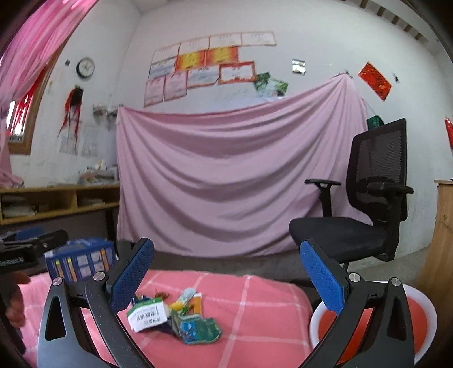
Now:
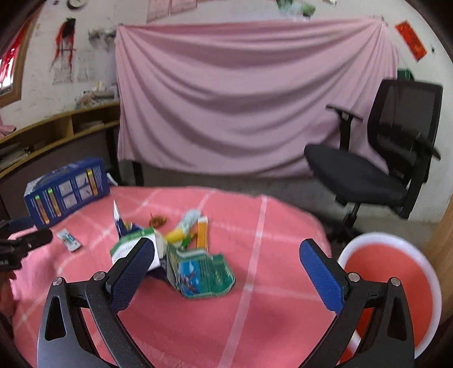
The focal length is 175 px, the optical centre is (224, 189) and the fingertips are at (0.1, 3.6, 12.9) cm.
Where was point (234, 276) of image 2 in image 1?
[221, 330]
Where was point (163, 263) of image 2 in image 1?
[169, 321]
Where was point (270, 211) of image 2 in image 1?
[252, 286]
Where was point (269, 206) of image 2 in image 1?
[251, 283]
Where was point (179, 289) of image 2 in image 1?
[181, 337]
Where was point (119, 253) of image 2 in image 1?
[135, 314]
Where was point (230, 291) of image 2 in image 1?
[218, 339]
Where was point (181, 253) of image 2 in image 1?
[182, 317]
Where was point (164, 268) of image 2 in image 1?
[169, 325]
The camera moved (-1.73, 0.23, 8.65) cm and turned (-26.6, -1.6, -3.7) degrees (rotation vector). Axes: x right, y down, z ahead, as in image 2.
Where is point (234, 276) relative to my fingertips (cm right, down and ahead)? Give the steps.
Same point in image 1: (221, 330)
Lens distortion: too large to triangulate
Depth by eye ≈ 16.5 cm
Right of the camera ≈ 1.0 cm
Down from the camera ≈ 9.1 cm
From the fingertips = (right, down, depth) - fingertips = (1.0, 9.1, 16.5) - (0.1, 3.6, 12.9) = (0.9, 5.5, 3.6) cm
Between the fingers? no
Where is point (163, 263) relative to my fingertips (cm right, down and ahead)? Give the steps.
Same point in image 1: (169, 321)
Lens distortion: too large to triangulate
Depth by eye ≈ 15.0 cm
Right of the camera ≈ -5.9 cm
Down from the camera ≈ 7.1 cm
From the fingertips = (right, down, depth) - fingertips = (-5.9, 7.1, 15.0) - (0.1, 3.6, 12.9) = (-6.0, 3.5, 2.1) cm
Between the fingers? no
